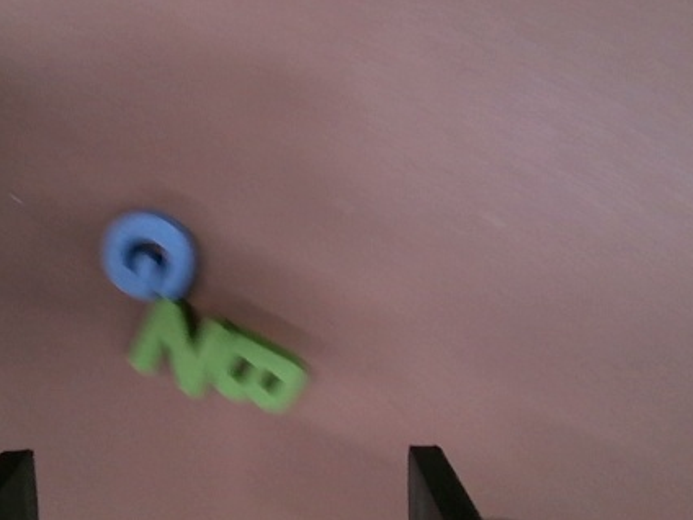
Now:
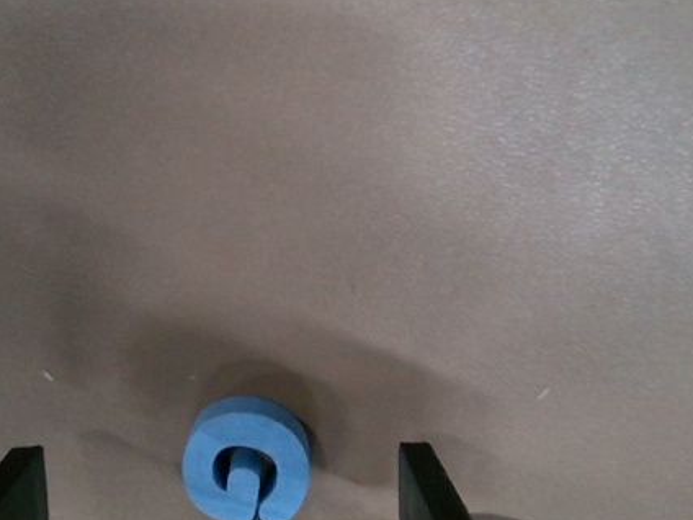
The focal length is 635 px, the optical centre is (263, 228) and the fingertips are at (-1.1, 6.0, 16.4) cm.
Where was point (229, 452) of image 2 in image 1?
[137, 248]
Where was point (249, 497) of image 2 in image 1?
[149, 277]
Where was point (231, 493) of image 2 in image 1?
[135, 272]
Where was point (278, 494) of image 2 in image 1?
[171, 277]
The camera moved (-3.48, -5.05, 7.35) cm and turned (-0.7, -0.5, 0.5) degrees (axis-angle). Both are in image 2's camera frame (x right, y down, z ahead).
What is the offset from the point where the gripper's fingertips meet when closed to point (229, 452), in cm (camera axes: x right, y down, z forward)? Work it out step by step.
Match in image 1: (137, 248)
Lens distortion: small
Corrected for the turn = (137, 248) rotated by (0.7, 0.5, -0.5) degrees = (143, 241)
Disparity in y = 241 − 452 = -211 px
Pixels from centre = 241 − 228 = 13 px
Depth = (focal length × move down − pixels from centre × move ahead) ÷ disparity = (635 × (-5.05) − 13 × 7.35) ÷ (-211) = (-3206.75 − 95.55) ÷ (-211) = -3302.3 ÷ (-211) = 15.7 cm
Right of the camera = (x − centre x) × depth ÷ focal length = (229 − 263) × 15.7 ÷ 635 = -0.8 cm
Down from the camera = (y − centre y) × depth ÷ focal length = (452 − 228) × 15.7 ÷ 635 = 5.5 cm
Offset = (right, down, depth) − fingertips = (-0.8, 5.5, 15.7) − (-1.1, 6.0, 16.4) = (0.3, -0.5, -0.7) cm
Would closing now pinch that exact spot? yes
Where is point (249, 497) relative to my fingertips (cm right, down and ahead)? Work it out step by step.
Match in image 1: (149, 277)
Lens distortion: small
Corrected for the turn = (149, 277) rotated by (0.7, 0.5, -0.5) degrees = (155, 270)
Disparity in y = 270 − 497 = -227 px
Pixels from centre = 270 − 228 = 42 px
Depth = (focal length × move down − pixels from centre × move ahead) ÷ disparity = (635 × (-5.05) − 42 × 7.35) ÷ (-227) = (-3206.75 − 308.7) ÷ (-227) = -3515.45 ÷ (-227) = 15.5 cm
Right of the camera = (x − centre x) × depth ÷ focal length = (249 − 263) × 15.5 ÷ 635 = -0.3 cm
Down from the camera = (y − centre y) × depth ÷ focal length = (497 − 228) × 15.5 ÷ 635 = 6.6 cm
Offset = (right, down, depth) − fingertips = (-0.3, 6.6, 15.5) − (-1.1, 6.0, 16.4) = (0.8, 0.6, -0.9) cm
Would closing now pinch that exact spot? yes
